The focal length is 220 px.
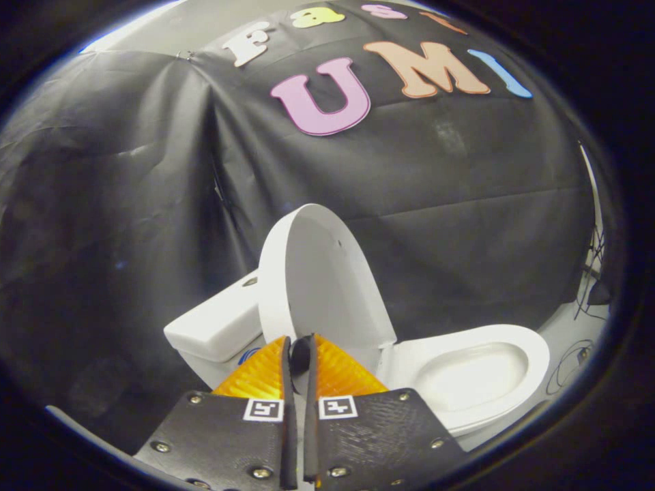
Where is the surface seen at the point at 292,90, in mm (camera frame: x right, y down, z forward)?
(-102, -645, 612)

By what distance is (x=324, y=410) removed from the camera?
0.06m

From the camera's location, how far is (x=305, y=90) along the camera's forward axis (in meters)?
0.60

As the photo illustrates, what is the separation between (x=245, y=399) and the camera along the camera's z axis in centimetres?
6.0

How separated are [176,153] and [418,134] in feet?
2.41

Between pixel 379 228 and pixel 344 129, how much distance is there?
1.238 feet

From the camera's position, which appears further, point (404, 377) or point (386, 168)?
point (386, 168)

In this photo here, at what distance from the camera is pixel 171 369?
1.360 ft

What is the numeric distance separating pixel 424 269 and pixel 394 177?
337 millimetres

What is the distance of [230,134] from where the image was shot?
652 mm

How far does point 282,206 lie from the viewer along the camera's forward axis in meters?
0.74

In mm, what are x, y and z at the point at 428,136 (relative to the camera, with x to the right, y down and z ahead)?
(316, -375, 552)

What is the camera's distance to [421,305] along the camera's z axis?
27.52 inches

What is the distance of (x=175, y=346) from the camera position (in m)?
0.20

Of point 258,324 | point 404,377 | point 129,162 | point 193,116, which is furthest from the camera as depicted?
point 193,116

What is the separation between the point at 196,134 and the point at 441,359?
99.0cm

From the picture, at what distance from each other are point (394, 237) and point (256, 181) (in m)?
0.49

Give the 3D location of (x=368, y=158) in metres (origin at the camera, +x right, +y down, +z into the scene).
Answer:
(0.133, -0.306, 0.636)

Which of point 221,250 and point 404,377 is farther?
point 221,250

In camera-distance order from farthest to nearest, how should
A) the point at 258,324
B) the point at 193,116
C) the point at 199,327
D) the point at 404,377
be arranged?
1. the point at 193,116
2. the point at 404,377
3. the point at 258,324
4. the point at 199,327

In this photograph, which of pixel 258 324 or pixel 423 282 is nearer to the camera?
pixel 258 324

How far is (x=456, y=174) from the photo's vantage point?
21.98 inches

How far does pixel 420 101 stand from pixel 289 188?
0.56 m
